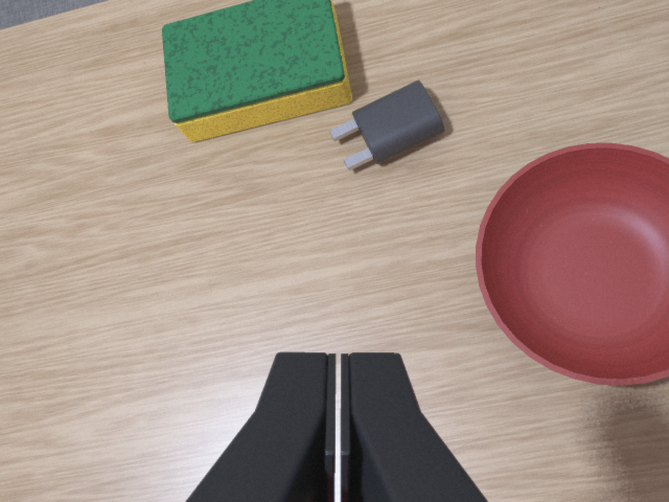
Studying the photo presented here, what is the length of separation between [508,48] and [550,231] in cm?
12.3

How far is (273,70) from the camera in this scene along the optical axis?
395 millimetres

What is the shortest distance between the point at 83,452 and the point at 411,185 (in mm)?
245

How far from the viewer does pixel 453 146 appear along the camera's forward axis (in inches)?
15.40

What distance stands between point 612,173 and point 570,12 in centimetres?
11.9

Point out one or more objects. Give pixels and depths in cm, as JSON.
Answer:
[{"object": "plug", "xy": [392, 124], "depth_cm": 38.2}, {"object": "sponge", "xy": [253, 66], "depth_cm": 39.9}, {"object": "bowl", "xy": [609, 264], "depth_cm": 34.8}]

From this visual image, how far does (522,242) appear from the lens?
35.6cm

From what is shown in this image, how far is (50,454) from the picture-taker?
38.4cm

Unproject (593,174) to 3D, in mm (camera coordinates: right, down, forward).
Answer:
(138, -41, 350)

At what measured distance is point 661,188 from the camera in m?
0.338

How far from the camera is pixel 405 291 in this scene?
1.215ft

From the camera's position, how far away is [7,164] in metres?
0.455

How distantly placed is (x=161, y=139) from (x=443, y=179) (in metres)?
0.188

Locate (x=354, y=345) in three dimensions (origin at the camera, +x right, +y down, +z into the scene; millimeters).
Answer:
(12, 53, 367)

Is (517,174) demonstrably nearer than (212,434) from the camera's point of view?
Yes

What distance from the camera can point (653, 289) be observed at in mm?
339
